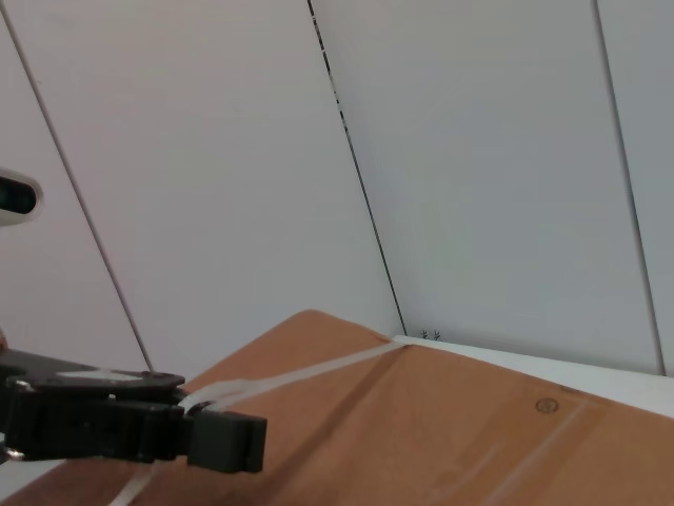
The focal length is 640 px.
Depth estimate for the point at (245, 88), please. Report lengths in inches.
It's roughly 33.6 in from the lens.
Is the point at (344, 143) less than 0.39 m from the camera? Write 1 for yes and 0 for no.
0
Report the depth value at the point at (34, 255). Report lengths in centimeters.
Looks like 70.4 cm.
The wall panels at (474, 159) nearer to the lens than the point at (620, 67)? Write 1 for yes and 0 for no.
0
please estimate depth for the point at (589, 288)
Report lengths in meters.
It's 0.766 m away.
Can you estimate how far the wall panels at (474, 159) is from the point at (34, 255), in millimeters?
Looks like 532 mm.
